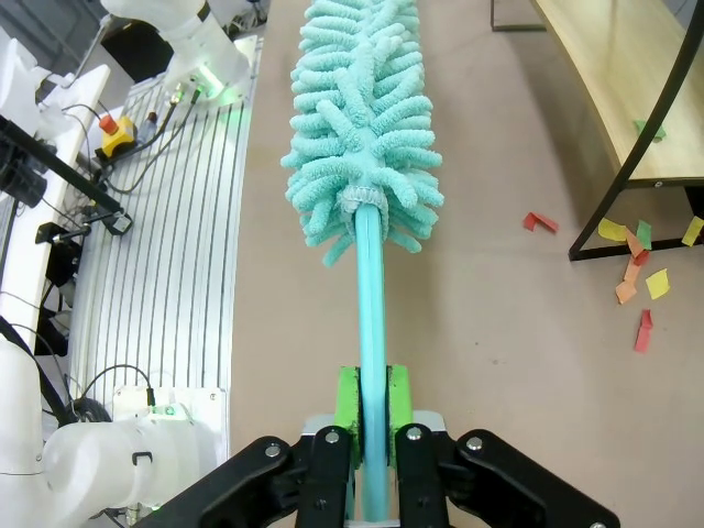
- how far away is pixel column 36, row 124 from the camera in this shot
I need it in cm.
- Its depth is about 67.3 cm.
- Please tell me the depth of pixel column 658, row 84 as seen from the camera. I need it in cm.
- 26.2 cm from the camera.
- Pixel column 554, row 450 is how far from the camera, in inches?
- Looks like 13.1 in.
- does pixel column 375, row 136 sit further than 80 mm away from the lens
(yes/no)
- yes
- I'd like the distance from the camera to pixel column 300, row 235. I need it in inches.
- About 18.7 in.
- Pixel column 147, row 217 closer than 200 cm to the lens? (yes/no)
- yes
